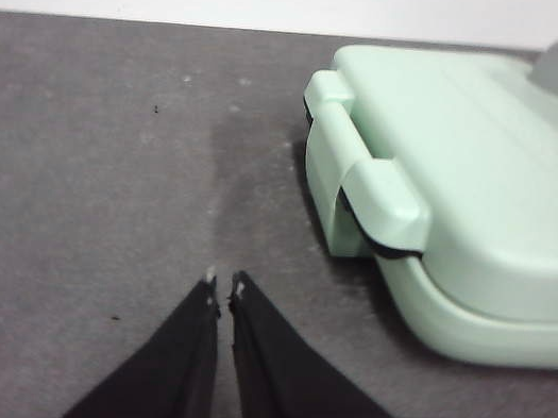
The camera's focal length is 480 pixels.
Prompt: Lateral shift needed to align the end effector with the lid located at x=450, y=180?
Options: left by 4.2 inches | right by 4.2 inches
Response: right by 4.2 inches

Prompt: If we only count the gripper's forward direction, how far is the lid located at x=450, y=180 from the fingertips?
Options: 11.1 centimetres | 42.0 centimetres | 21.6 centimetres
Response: 11.1 centimetres

